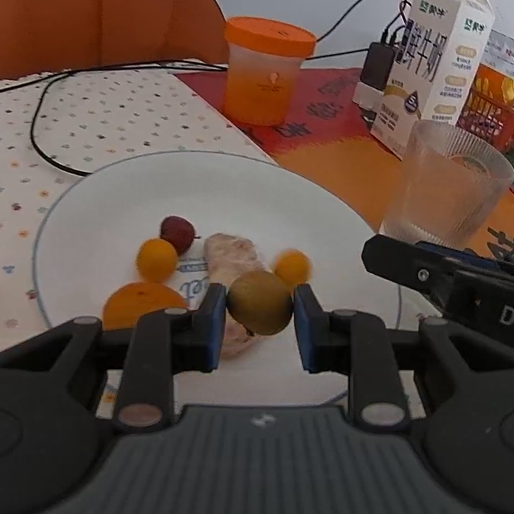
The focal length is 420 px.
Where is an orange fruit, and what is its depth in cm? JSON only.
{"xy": [157, 257], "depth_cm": 22.7}
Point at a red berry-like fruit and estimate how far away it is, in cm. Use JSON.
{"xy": [176, 229], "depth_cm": 25.0}
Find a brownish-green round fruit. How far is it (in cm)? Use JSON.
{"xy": [259, 302], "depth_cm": 13.8}
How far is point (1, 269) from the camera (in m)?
0.219
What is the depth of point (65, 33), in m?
0.620
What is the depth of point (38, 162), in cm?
31.7
